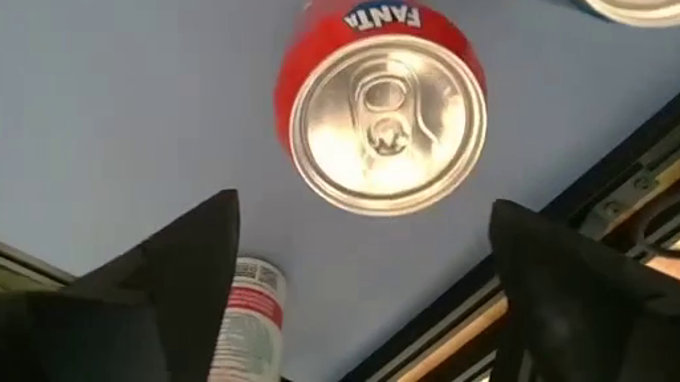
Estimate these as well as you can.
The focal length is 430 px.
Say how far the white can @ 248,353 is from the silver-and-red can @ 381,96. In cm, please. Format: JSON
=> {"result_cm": 19.4}
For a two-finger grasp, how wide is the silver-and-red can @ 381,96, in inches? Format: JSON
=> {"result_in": 2.3}
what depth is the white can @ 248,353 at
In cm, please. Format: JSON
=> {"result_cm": 24.3}
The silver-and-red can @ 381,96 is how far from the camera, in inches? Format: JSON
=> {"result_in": 4.4}
